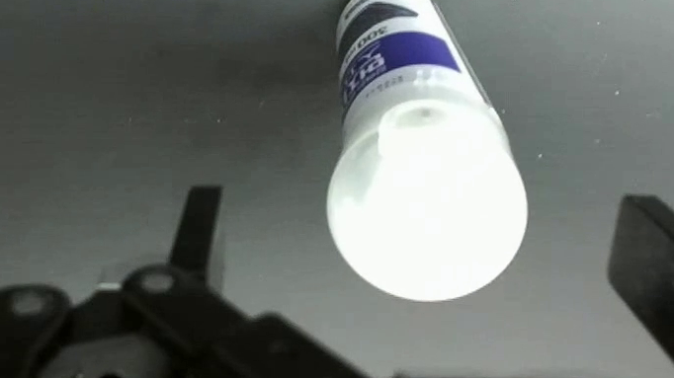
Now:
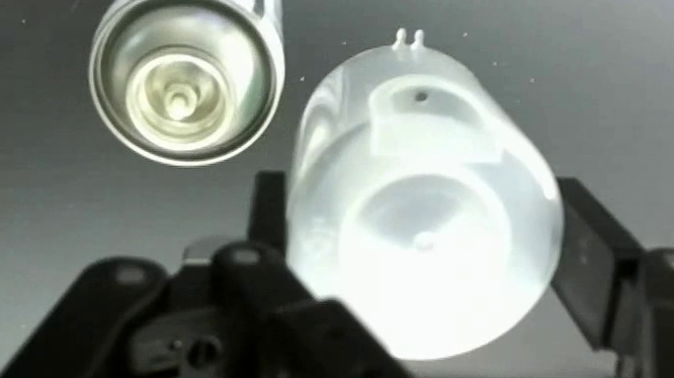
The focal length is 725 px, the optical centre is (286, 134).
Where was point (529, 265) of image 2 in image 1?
moved
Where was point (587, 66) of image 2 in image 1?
out of view
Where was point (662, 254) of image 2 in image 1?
on the gripper
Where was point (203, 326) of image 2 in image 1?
on the gripper
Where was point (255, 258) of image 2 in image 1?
on the gripper
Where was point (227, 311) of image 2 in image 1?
on the gripper
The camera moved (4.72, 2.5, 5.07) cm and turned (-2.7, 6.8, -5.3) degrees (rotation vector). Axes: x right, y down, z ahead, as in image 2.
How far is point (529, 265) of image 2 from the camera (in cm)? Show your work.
Match in image 1: it moved, so can't triangulate
Depth ≈ 15.7 cm
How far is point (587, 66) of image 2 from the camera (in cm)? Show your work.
Match in image 1: out of view, so can't triangulate
Depth ≈ 40.7 cm
